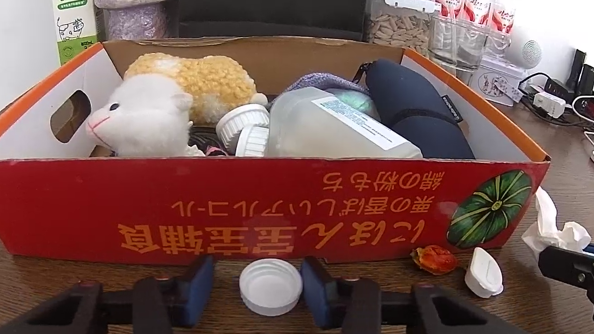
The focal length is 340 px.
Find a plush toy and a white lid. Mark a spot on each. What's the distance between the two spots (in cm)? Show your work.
Plush toy: at (219, 85), depth ≈ 23.5 cm
White lid: at (269, 284), depth ≈ 14.9 cm
Gap in the image plane ≈ 11.9 cm
Depth gap = 23.5 − 14.9 = 8.6 cm
Distance = √(gap in the image plane² + depth gap²) = √(11.9² + 8.6²) = 14.7 cm
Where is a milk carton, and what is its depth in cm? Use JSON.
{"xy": [78, 22], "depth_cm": 43.7}
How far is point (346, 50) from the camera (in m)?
0.321
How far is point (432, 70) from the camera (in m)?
0.273
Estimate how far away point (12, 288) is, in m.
0.147
